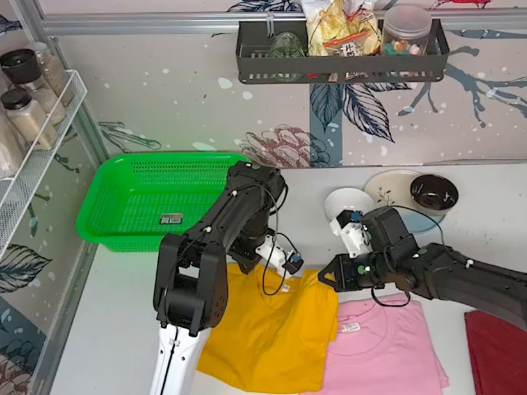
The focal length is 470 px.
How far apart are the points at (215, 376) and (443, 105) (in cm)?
83.2
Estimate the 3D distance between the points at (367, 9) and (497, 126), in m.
0.541
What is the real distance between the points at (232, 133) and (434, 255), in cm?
69.1
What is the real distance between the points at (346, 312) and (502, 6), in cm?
71.2
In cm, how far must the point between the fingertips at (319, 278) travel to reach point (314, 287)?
2.1
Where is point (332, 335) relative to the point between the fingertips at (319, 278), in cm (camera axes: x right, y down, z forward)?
2.3, 10.6, -1.6
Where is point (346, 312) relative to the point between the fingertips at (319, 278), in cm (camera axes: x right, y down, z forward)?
5.6, 7.9, 6.0
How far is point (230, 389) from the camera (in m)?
0.866
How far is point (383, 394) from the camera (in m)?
0.855
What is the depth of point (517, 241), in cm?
108.7
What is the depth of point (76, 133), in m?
1.130
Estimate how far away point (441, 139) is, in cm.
124.0
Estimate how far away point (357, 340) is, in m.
0.912
